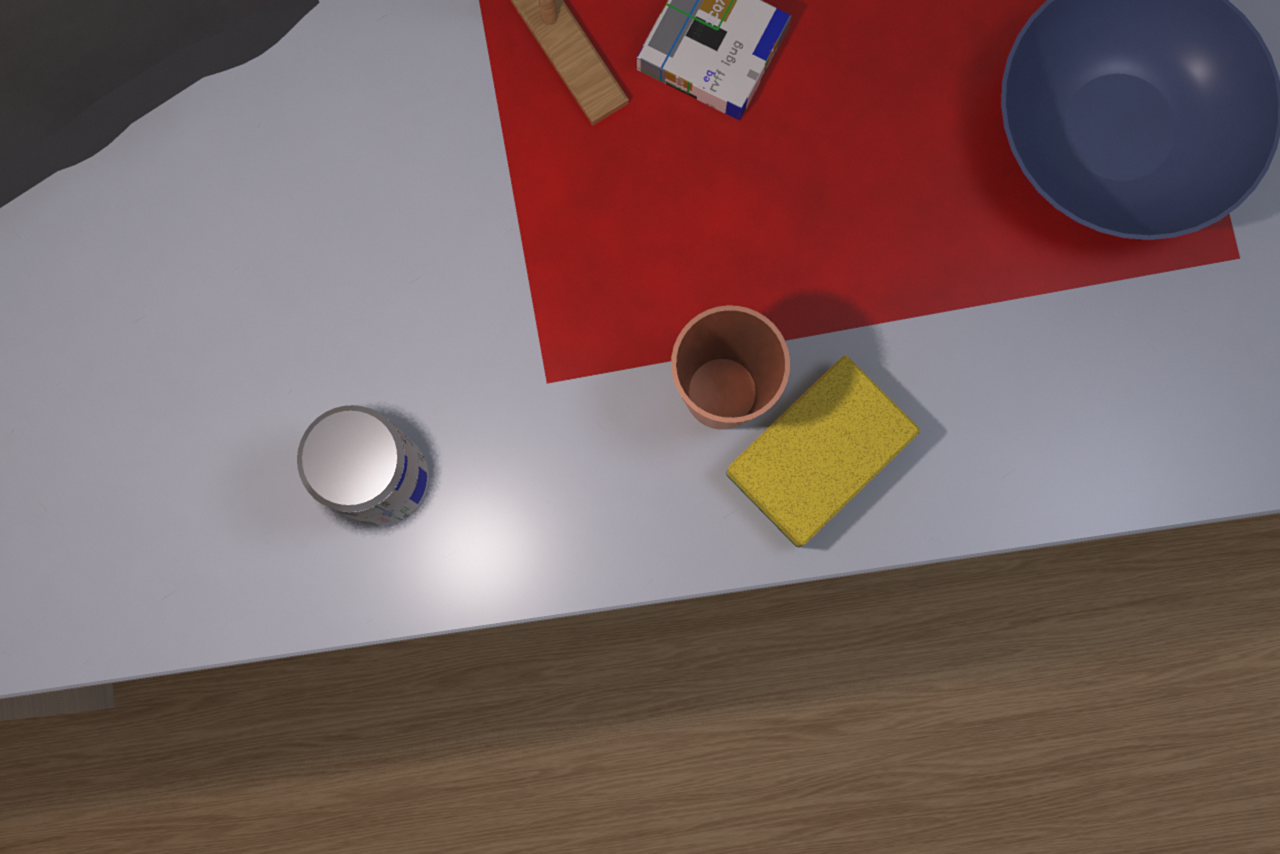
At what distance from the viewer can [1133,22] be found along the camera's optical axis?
114.4cm

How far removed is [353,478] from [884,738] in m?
0.871

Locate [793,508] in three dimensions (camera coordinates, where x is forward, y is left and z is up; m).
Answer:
(1.086, -0.101, -0.054)

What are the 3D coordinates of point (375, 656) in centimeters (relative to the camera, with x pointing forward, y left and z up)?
(171.5, 27.6, -24.0)

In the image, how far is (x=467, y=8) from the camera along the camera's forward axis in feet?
3.836

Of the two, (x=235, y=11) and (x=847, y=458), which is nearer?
(x=235, y=11)

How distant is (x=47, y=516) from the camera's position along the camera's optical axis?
3.679 feet

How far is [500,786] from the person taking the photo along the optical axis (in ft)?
5.567

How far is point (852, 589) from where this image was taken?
1723 millimetres

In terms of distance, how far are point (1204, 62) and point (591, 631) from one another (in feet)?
2.835

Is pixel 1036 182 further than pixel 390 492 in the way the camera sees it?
Yes

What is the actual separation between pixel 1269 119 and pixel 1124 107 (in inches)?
3.84

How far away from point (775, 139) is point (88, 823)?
3.445 feet

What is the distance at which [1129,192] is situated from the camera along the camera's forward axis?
3.751 feet

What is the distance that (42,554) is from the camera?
1118 mm

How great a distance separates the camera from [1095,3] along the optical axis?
3.714ft

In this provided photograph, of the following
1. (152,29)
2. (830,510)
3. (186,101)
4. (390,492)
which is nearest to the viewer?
(152,29)

